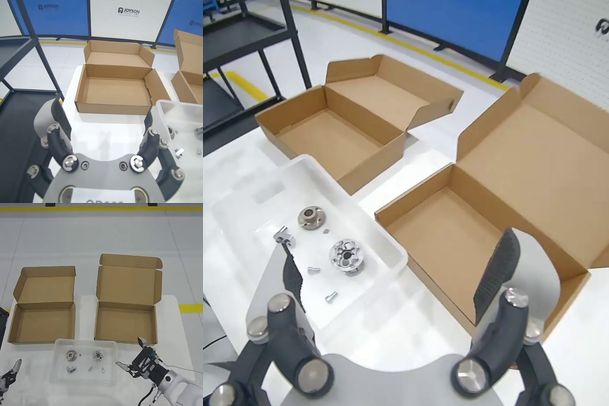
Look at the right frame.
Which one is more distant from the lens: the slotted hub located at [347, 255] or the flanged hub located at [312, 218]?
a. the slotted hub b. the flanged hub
b.

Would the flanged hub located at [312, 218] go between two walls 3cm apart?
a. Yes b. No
b.

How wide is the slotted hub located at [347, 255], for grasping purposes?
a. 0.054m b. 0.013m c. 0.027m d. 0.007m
a.

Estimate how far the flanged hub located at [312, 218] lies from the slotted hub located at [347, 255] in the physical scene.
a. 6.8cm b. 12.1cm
b.

